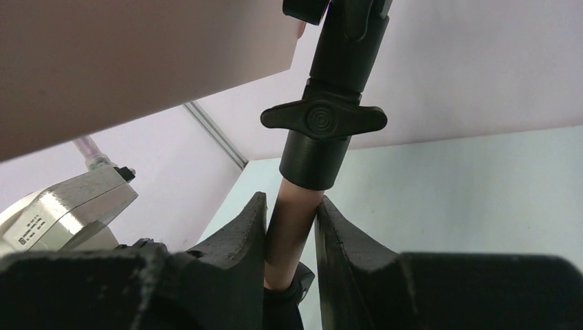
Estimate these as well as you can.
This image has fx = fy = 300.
Question: Is the spot at column 183, row 107 farther from the camera than the spot at column 518, row 14? Yes or no?
Answer: Yes.

Question: Is the spot at column 364, row 187 farther from the camera than the spot at column 229, row 181? Yes or no?
Answer: No.

Question: Is the spot at column 378, row 155 farther from the camera than the spot at column 210, row 179? Yes or no?
Answer: No.

Question: Please report the distance between the lens and the spot at column 246, row 118.
Answer: Maybe 89.8 cm.

Question: what's the real distance the spot at column 229, row 181 to the spot at column 183, row 107
Answer: It comes to 30.1 cm.

Question: If you stretched a string from the spot at column 364, row 187 straight to the spot at column 246, row 118, how long would it be?
Answer: Roughly 42.2 cm.

Question: How far apart, point to point, are the spot at column 378, row 155 and the spot at column 518, row 14?
Answer: roughly 37.5 cm

